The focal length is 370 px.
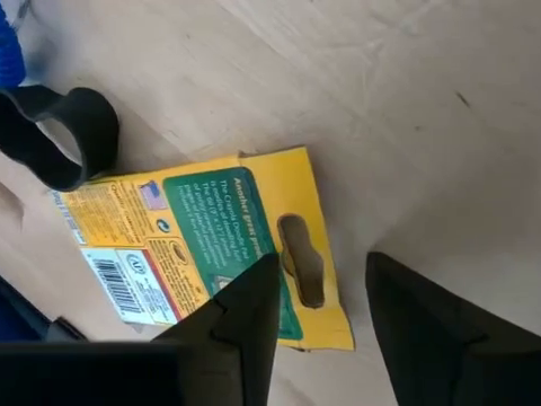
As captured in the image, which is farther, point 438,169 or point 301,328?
point 301,328

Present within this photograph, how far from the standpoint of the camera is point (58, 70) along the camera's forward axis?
0.131 meters

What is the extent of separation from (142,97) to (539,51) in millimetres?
106

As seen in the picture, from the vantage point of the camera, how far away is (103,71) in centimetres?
12.1

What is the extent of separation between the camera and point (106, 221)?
13.6 centimetres

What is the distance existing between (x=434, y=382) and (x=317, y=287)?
0.053 metres

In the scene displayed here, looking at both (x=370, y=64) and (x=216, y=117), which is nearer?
(x=370, y=64)

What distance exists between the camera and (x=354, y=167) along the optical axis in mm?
94

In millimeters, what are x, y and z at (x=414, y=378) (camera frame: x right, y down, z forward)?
(30, 36, 73)

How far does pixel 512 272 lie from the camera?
3.43 inches

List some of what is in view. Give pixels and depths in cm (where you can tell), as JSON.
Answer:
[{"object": "black ring", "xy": [50, 135]}, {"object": "green label", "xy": [207, 248], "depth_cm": 11.8}]

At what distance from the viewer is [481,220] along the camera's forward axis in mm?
85

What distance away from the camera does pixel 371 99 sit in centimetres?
8.5

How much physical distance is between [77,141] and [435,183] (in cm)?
10.6

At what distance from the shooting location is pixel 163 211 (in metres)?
0.119

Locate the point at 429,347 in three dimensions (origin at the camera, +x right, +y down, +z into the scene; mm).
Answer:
(30, 27, 66)

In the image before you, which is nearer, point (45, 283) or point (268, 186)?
point (268, 186)

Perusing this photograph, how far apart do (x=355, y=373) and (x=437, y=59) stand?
4.28 inches
